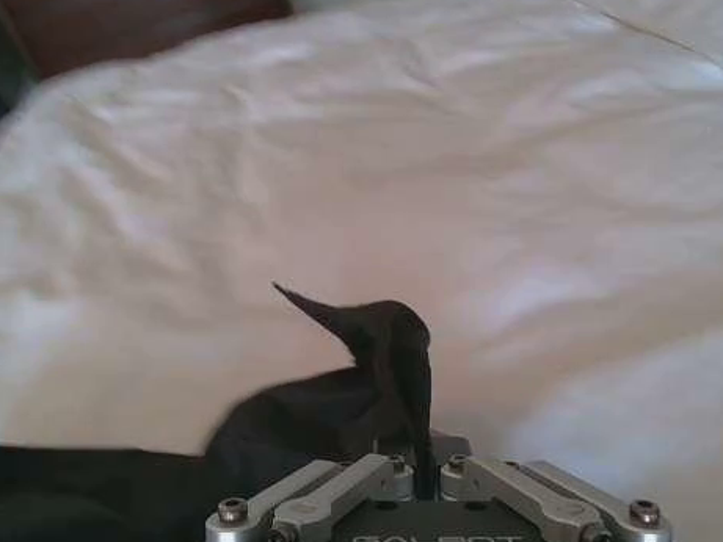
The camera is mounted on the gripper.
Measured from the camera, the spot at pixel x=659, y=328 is 0.376 m away.
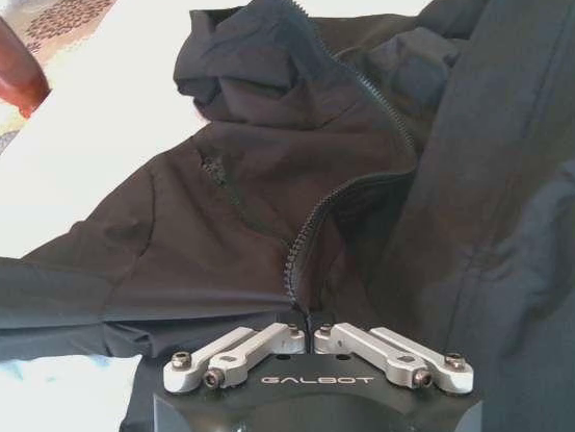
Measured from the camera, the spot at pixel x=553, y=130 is 0.284 m away.
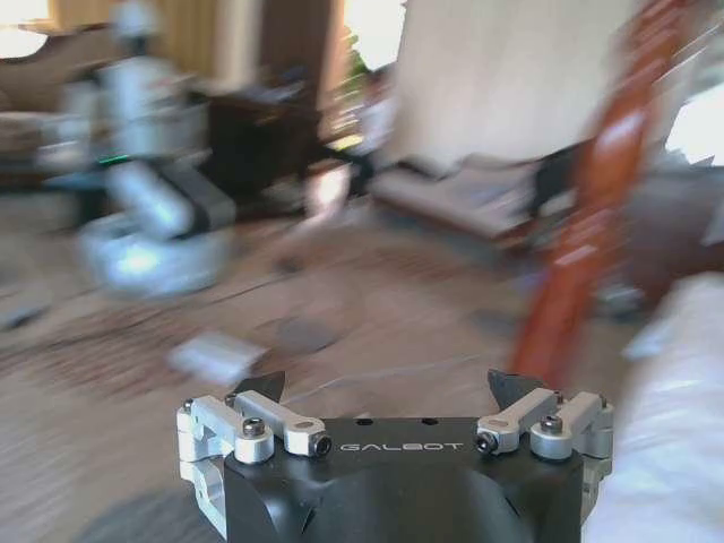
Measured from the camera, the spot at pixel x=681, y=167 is 2.566 m away.
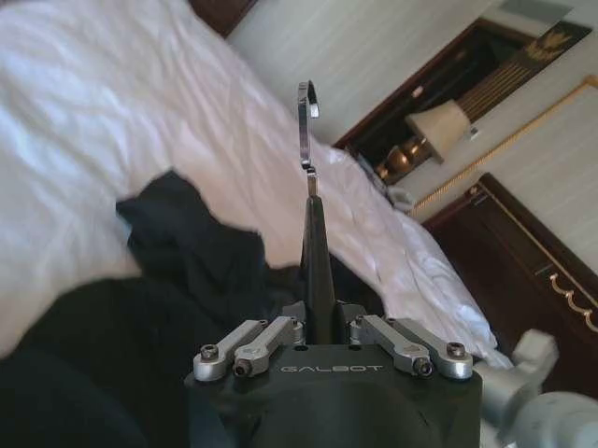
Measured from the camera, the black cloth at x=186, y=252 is 0.442 m away.
